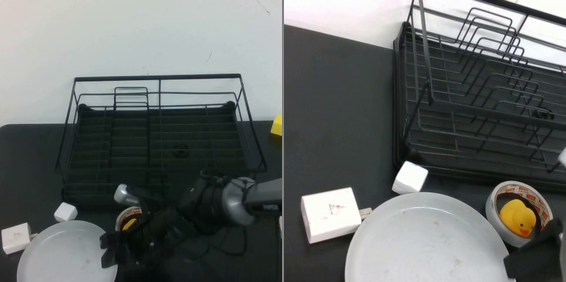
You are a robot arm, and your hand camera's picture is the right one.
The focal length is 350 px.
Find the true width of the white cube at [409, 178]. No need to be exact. Close to 4 cm.
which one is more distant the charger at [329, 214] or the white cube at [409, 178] The white cube is deeper.
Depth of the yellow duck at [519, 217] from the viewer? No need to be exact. Its depth is about 47 cm.
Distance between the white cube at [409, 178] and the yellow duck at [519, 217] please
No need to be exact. I'd say 15 cm.
